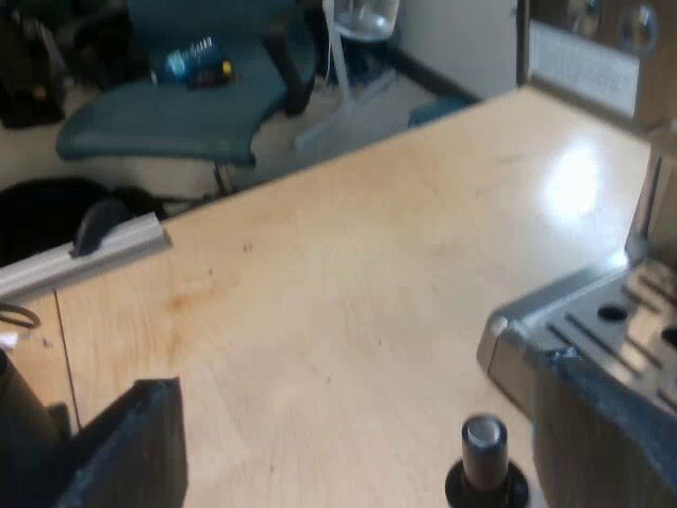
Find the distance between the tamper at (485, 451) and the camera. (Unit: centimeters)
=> The depth is 35.4 centimeters.
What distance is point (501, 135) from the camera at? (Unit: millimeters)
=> Roughly 743 millimeters from the viewpoint.
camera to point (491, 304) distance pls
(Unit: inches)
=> I'd estimate 21.0 inches.
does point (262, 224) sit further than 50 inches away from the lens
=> no
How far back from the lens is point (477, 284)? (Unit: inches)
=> Looks like 21.9 inches.
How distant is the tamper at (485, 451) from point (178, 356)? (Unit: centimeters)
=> About 28.8 centimeters.
